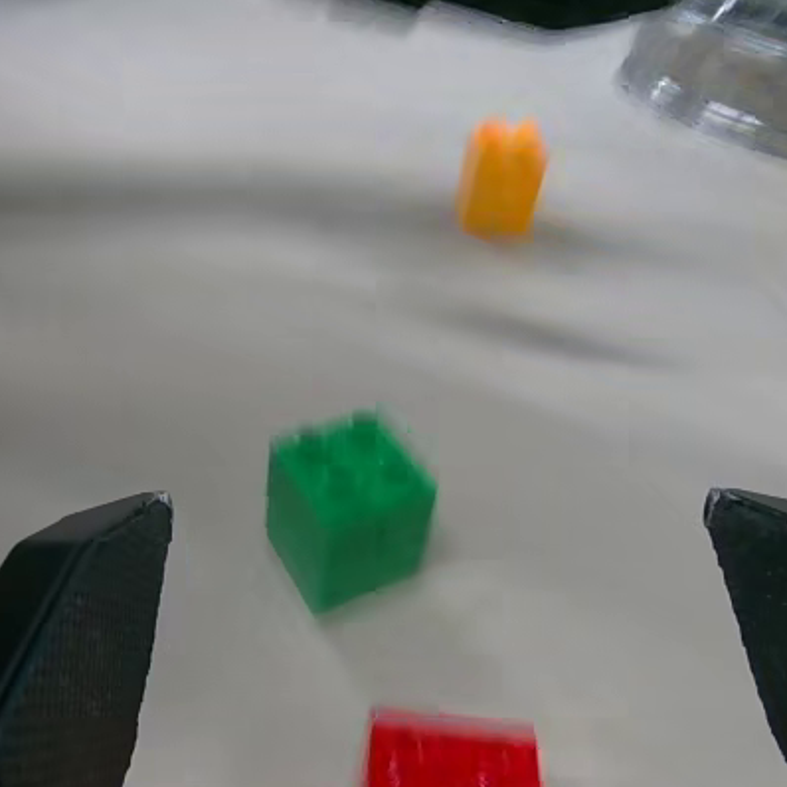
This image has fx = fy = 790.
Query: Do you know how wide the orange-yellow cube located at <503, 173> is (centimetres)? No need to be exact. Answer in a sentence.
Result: The width of the orange-yellow cube located at <503, 173> is 3 centimetres.
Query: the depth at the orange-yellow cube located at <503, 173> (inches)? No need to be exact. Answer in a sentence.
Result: The camera is separated from the orange-yellow cube located at <503, 173> by 13 inches.
